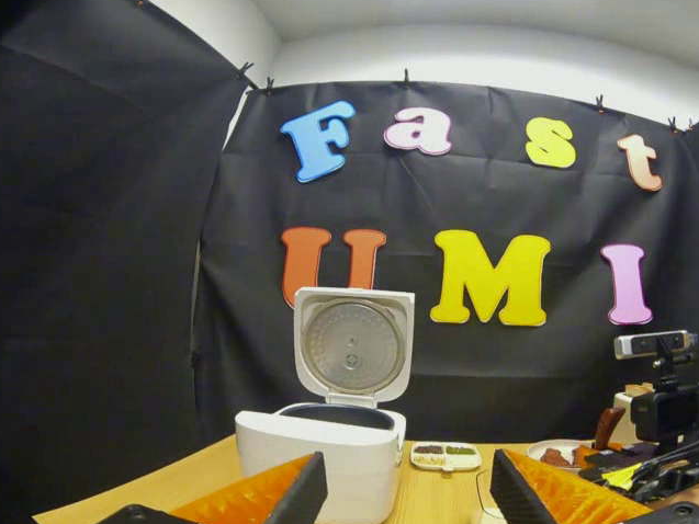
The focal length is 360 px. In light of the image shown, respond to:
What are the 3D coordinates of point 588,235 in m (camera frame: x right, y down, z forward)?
(0.737, -0.120, 0.912)

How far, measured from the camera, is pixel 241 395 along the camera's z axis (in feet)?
3.202

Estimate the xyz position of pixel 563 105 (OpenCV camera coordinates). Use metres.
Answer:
(0.781, -0.743, 1.065)

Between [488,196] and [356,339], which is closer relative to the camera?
[356,339]

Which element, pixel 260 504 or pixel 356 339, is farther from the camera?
pixel 356 339

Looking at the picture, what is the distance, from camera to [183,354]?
0.980 metres

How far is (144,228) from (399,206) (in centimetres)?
78.0

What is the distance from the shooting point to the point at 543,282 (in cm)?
91.1

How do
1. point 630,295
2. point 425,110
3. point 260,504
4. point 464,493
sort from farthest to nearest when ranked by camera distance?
point 425,110, point 630,295, point 464,493, point 260,504

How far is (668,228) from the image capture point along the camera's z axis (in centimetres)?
85.0

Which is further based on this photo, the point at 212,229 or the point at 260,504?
the point at 212,229

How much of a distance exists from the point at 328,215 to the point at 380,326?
22.76 inches

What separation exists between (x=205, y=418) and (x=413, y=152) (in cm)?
119.2

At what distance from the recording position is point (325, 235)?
1.076 meters

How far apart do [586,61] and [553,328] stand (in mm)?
1534

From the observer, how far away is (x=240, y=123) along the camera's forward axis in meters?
1.243

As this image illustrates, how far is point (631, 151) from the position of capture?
95.6cm

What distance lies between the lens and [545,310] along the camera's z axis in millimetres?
890

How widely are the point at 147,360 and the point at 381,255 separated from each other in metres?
0.779

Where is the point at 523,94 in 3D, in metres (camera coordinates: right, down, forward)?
(0.623, -0.775, 1.103)

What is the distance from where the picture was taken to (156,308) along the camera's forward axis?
0.922m

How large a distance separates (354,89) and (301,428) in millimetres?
1306

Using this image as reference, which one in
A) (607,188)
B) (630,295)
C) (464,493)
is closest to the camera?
(464,493)
